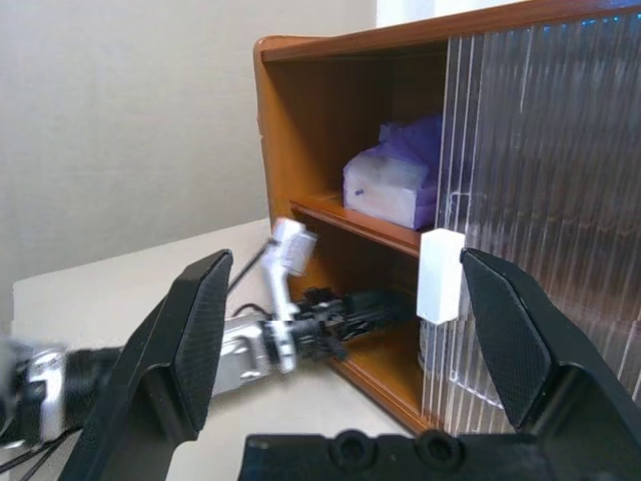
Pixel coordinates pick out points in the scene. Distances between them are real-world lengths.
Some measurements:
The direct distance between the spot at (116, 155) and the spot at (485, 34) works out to 84.4 centimeters.
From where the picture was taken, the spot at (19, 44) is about 71.6 centimeters away.
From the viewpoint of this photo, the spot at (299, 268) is 33.6 centimeters away.
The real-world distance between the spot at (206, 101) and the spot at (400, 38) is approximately 79.4 centimeters.
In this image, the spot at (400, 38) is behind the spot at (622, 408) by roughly 15.5 centimeters.
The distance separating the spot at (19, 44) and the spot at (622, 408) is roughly 96.0 centimeters.
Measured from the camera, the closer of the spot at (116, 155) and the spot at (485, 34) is the spot at (485, 34).
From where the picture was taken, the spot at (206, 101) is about 92.0 centimeters away.
